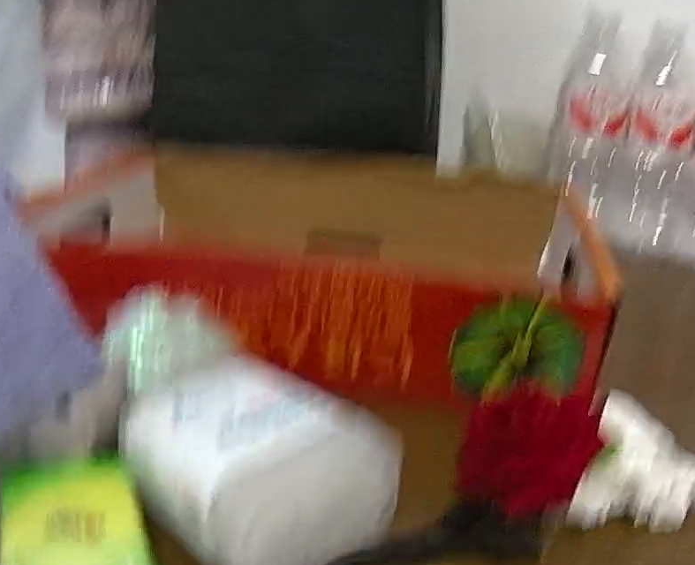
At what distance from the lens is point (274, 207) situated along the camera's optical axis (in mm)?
513

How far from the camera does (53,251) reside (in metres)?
0.301

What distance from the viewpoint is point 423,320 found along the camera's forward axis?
0.914ft

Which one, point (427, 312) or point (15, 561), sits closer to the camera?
point (15, 561)

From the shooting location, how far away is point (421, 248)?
19.65 inches

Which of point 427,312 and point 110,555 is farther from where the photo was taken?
point 427,312

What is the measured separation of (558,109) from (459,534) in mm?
481

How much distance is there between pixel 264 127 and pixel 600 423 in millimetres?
431

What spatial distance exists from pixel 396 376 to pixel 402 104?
0.994 ft

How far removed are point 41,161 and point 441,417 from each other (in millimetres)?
689

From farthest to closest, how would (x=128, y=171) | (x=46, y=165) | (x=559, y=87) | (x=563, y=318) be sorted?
(x=46, y=165) > (x=559, y=87) > (x=128, y=171) > (x=563, y=318)

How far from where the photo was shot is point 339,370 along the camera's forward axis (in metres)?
0.297

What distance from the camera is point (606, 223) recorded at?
59.2 centimetres

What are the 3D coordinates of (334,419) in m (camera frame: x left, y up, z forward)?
(0.004, -0.044, 0.208)

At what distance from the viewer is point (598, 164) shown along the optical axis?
0.562 m

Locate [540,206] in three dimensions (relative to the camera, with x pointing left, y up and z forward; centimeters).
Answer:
(-14.0, 6.1, 46.9)

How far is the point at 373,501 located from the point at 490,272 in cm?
32.1

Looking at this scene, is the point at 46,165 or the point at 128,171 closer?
the point at 128,171

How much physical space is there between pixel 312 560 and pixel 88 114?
1.774 ft

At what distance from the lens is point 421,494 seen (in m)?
0.238

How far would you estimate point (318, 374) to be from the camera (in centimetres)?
30.0

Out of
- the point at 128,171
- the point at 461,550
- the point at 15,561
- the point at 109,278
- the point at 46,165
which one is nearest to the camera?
the point at 15,561

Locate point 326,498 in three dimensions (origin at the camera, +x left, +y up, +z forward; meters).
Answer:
(0.006, -0.063, 0.185)
